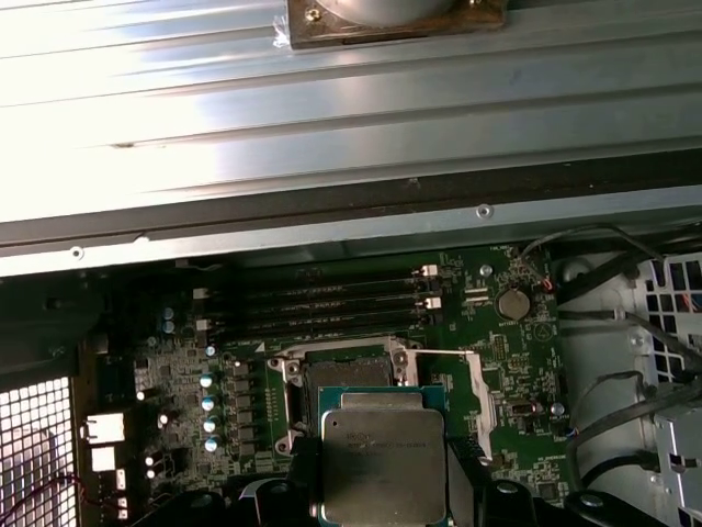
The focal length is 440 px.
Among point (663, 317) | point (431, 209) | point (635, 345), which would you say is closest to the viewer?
point (431, 209)

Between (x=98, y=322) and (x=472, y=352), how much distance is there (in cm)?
23.1

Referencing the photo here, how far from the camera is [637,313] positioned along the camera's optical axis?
297 mm

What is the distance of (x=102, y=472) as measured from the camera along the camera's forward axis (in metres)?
0.27

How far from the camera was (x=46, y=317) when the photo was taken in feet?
0.69

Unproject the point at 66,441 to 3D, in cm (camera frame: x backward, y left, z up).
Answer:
(-25.0, 16.6, -10.1)

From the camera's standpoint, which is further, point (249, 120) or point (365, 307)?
point (249, 120)

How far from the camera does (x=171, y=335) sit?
0.961 ft

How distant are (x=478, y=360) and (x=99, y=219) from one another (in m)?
0.23

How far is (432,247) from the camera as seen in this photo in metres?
0.29

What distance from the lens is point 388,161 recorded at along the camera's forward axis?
0.31 m

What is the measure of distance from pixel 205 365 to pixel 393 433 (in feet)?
0.60

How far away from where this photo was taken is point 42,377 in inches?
9.25

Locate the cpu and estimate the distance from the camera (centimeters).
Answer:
(384, 455), 14.5 centimeters

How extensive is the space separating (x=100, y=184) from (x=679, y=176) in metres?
0.34

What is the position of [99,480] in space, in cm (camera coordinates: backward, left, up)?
(-26.8, 15.7, -13.2)

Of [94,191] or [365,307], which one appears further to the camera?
[94,191]

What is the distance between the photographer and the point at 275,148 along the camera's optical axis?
1.021 ft
